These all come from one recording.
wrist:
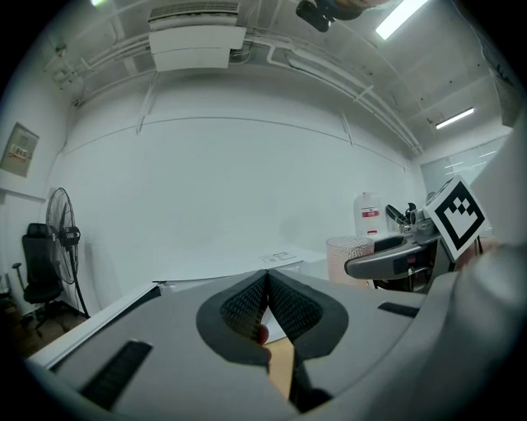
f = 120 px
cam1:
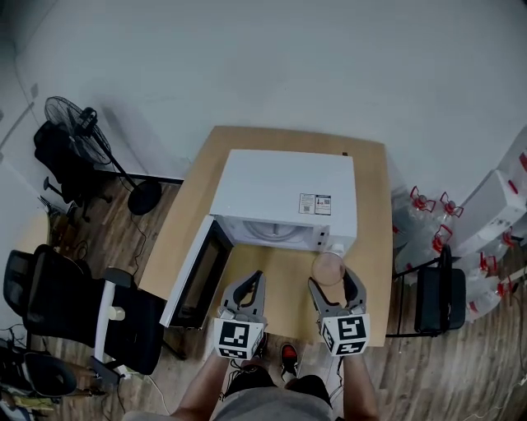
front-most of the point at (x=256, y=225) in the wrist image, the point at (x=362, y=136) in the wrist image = The point at (x=256, y=225) in the wrist image.
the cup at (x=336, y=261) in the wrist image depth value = 15.4cm.
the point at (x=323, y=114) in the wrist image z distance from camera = 140.1cm.
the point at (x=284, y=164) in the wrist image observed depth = 111.0cm.
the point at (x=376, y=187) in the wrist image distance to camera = 153.1cm.
